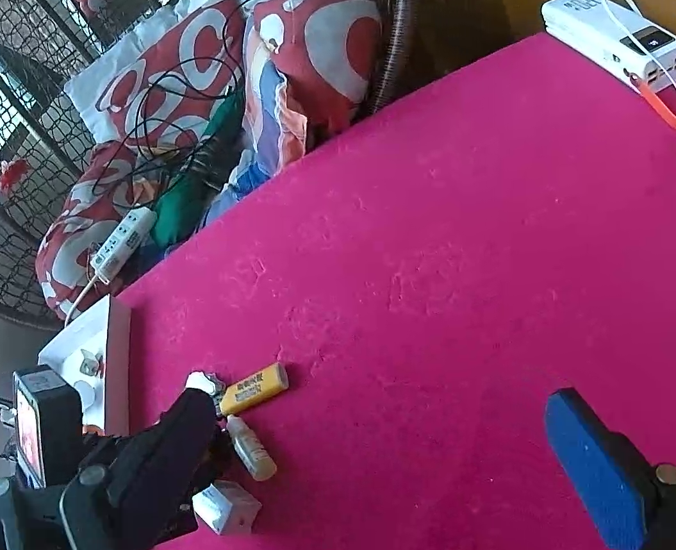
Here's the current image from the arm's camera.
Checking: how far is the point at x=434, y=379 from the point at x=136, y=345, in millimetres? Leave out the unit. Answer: 367
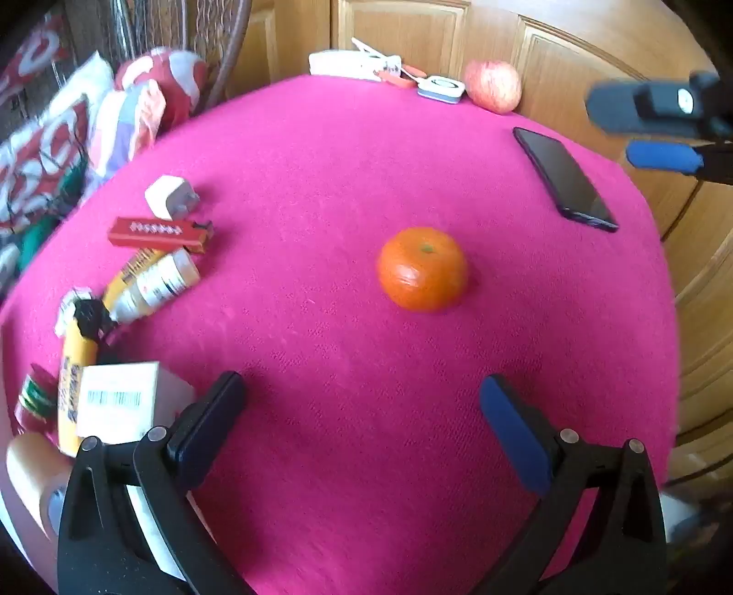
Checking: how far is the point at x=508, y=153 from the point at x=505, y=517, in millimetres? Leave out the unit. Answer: 321
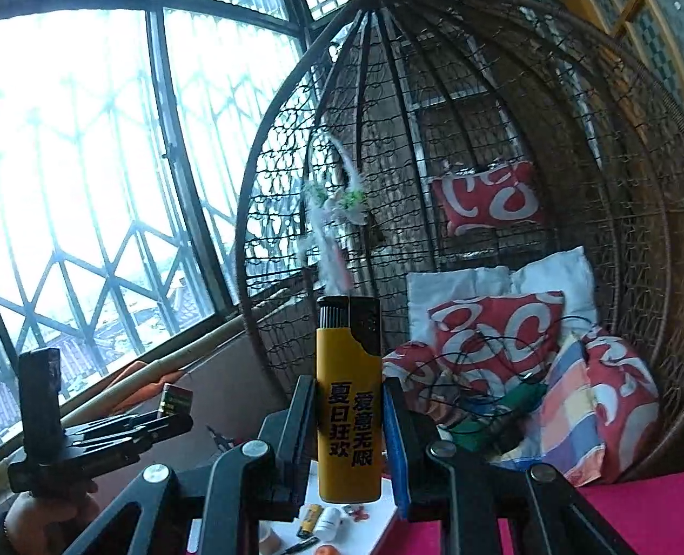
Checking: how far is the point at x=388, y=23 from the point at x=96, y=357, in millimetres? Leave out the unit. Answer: 1068
